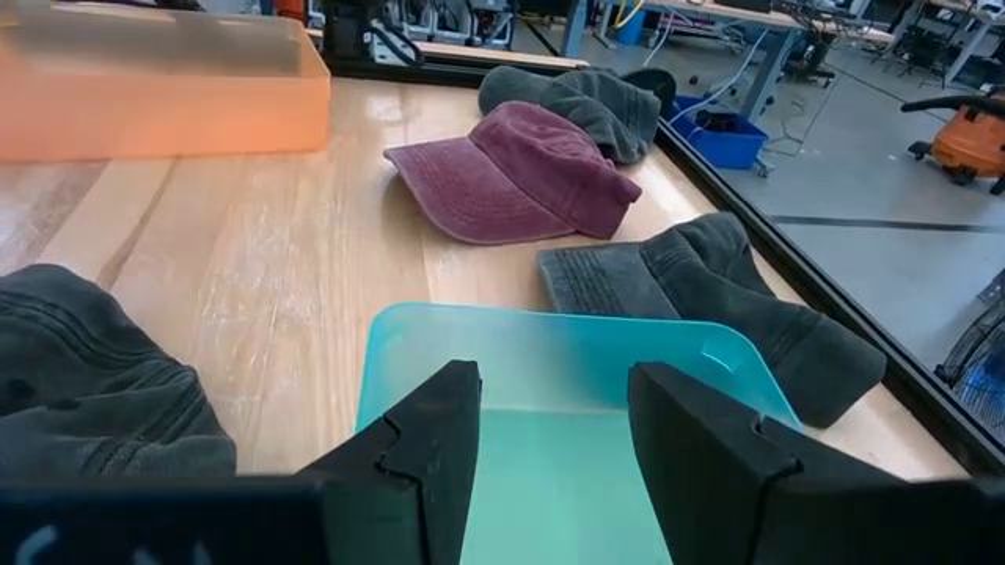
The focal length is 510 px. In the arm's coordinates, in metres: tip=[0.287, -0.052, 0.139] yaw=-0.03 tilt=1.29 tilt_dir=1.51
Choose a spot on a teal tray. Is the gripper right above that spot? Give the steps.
Teal tray: pixel (548, 377)
Where the gripper would land: below the image
Error right in the image ≈ 0.029 m
Error up in the image ≈ 0.109 m
Image right, in the arm's axes = (cos(yaw), sin(yaw)) = (cos(-0.03), sin(-0.03)) = (1.000, -0.030)
Image up, in the arm's axes = (-sin(yaw), cos(yaw)) = (0.030, 1.000)
Move = error right × image right + error up × image up = 0.029 × (1.000, -0.030) + 0.109 × (0.030, 1.000) = (0.032, 0.108) m
Goal = tip + move = (0.287, -0.052) + (0.032, 0.108) = (0.319, 0.056) m
Distance to move = √(0.032² + 0.108²) = 0.113 m
Lined up (within 0.02 m)? 0.113 ≥ 0.02, so no
